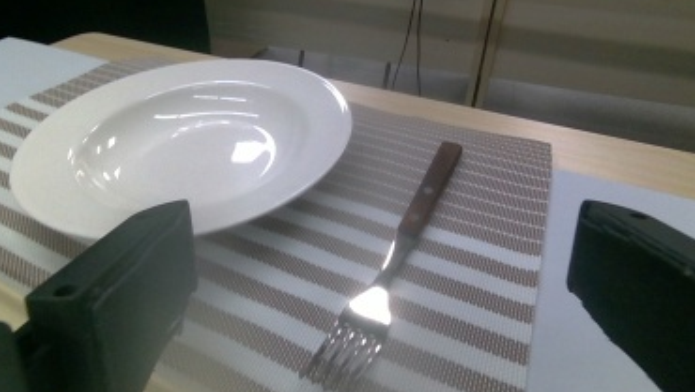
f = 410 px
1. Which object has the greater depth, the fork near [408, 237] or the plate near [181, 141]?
plate
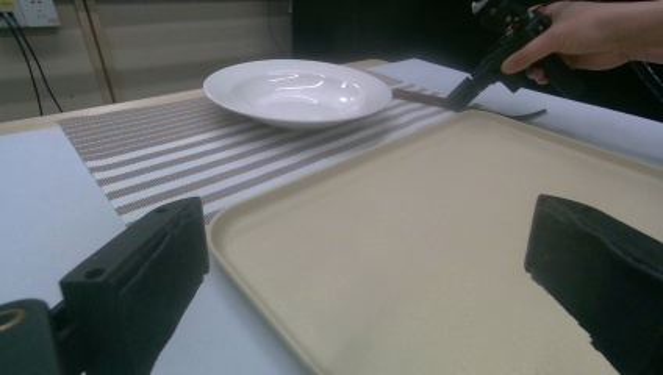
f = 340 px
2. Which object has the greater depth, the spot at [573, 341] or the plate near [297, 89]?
plate near [297, 89]
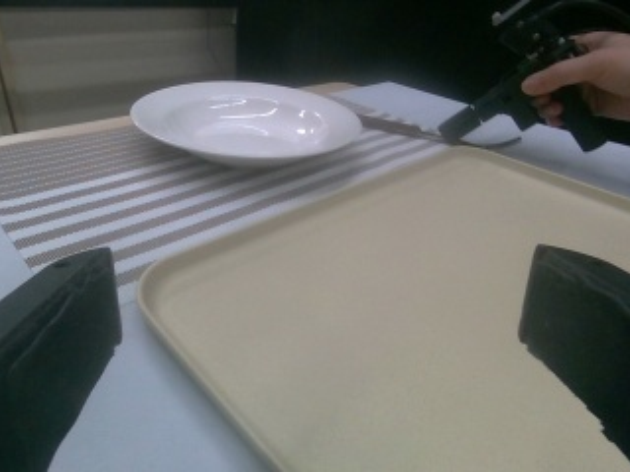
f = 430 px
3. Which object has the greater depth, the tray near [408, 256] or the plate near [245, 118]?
plate
